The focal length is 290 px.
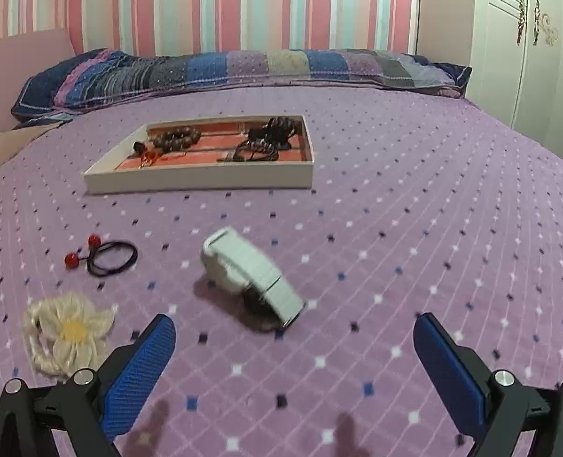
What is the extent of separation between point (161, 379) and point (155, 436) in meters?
0.041

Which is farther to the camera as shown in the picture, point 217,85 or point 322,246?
point 217,85

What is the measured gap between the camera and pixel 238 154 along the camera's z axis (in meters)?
0.433

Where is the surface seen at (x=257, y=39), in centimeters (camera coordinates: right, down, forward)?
(-15.4, -114.2, 148.0)

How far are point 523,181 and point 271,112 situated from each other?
60.2 centimetres

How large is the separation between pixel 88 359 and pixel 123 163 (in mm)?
401

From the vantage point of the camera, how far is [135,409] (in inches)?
2.74

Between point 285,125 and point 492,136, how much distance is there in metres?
0.638

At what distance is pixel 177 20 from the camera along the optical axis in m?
1.349

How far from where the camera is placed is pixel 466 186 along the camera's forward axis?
0.388 m

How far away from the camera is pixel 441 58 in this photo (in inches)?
49.67

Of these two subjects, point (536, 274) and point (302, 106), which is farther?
point (302, 106)

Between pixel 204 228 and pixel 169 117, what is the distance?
0.561m

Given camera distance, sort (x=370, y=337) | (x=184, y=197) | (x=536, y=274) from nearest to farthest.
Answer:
1. (x=370, y=337)
2. (x=536, y=274)
3. (x=184, y=197)

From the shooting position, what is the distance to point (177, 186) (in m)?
0.365

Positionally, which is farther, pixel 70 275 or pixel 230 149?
pixel 230 149

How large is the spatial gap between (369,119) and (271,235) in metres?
0.515

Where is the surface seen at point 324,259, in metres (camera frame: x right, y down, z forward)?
(0.038, 0.028, 0.255)

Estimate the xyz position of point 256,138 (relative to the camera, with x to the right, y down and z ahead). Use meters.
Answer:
(-0.046, -0.161, 0.503)

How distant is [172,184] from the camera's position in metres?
0.363

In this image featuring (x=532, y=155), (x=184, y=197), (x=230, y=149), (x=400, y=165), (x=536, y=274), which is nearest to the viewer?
(x=536, y=274)

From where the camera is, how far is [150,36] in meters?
1.384

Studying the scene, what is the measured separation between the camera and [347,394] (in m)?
0.152
